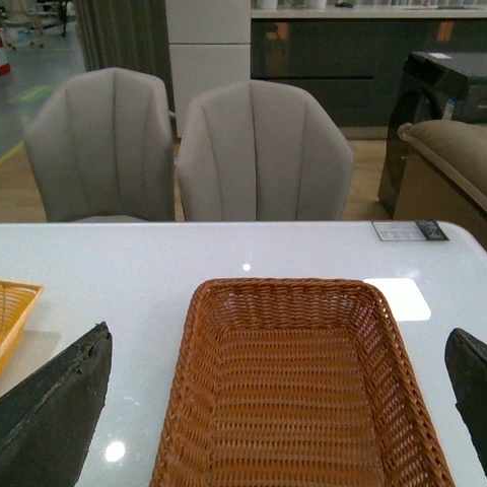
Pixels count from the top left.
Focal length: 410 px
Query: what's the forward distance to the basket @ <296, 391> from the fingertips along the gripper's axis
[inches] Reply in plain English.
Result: Counting only the direction the gripper points, the basket @ <296, 391> is ahead of the jaw tips by 9.9 inches.
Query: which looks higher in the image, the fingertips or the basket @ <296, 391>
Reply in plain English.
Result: In the image, the fingertips appear higher than the basket @ <296, 391>.
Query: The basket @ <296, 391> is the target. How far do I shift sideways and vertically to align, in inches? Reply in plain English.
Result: The alignment correction needed for the basket @ <296, 391> in the gripper's own frame is 2.0 inches to the right and 12.4 inches down.
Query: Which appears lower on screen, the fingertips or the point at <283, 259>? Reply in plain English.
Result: In the shot, the fingertips appear lower than the point at <283, 259>.
